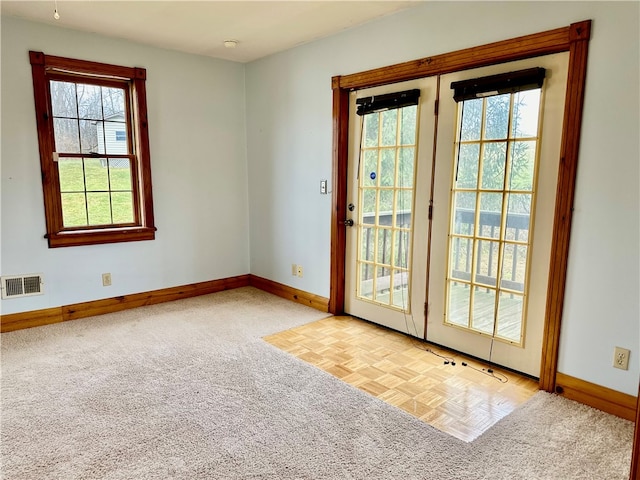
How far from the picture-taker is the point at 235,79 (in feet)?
15.0

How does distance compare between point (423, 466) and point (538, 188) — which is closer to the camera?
point (423, 466)

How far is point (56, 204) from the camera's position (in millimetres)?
3592

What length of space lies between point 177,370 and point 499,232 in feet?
7.59

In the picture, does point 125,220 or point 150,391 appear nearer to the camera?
point 150,391

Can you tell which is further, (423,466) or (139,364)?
(139,364)

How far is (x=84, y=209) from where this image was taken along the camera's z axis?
381 cm

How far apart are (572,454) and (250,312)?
278 cm

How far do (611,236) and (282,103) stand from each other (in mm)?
3080

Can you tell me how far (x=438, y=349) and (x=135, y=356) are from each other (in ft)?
7.29

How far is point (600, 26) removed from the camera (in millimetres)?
2184

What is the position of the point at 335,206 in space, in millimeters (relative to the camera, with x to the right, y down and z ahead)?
(140, -303, 3799)

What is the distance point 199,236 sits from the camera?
451cm

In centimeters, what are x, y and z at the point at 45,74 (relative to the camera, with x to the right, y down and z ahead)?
(-226, -137, 346)

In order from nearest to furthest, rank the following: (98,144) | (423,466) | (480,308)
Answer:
(423,466)
(480,308)
(98,144)

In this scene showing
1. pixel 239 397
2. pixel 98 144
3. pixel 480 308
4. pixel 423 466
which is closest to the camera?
pixel 423 466

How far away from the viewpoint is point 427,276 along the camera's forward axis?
320 cm

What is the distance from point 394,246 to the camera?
135 inches

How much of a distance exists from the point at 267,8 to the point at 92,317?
304 centimetres

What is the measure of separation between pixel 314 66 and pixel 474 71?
1.57 meters

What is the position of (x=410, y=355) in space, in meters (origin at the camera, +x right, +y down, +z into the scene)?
(0.66, 0.84, 3.05)

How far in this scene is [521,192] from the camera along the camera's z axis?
2607mm

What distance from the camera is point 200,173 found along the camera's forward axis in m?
4.43
